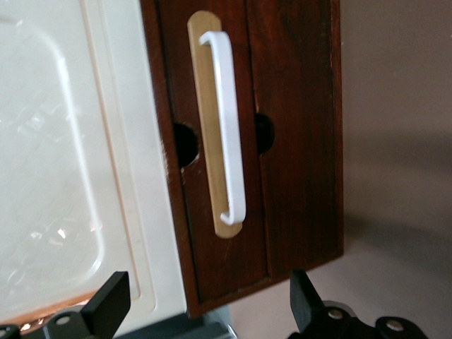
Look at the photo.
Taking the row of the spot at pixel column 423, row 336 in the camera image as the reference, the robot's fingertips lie above it.
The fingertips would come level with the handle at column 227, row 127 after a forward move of 7.6cm.
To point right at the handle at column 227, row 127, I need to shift 1.2cm right and 7.9cm up.
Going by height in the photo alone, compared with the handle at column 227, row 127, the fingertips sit lower.
